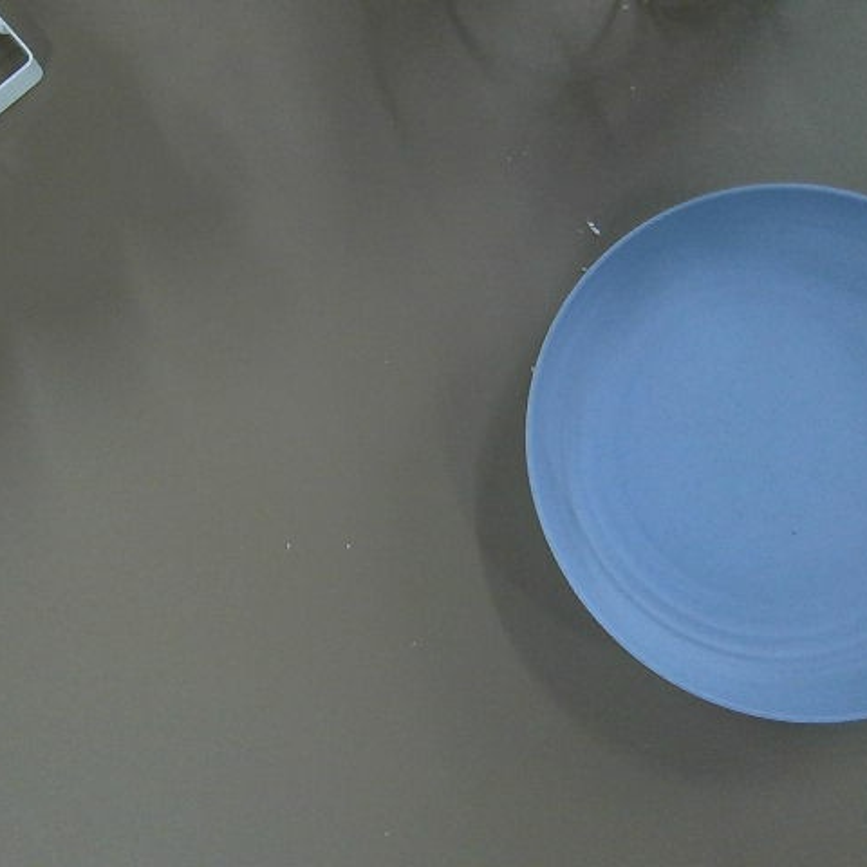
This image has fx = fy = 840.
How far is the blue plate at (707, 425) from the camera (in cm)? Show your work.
Physical span ≈ 21.5 cm
Opposite edges: (708, 195), (708, 699)
Apparent span = 699 − 195 = 504 px
Depth = focal length × physical span ÷ apparent span = 840 × 21.5 ÷ 504 = 35.8 cm
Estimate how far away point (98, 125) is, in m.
0.405
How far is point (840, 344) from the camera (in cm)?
37.7
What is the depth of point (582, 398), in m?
0.375
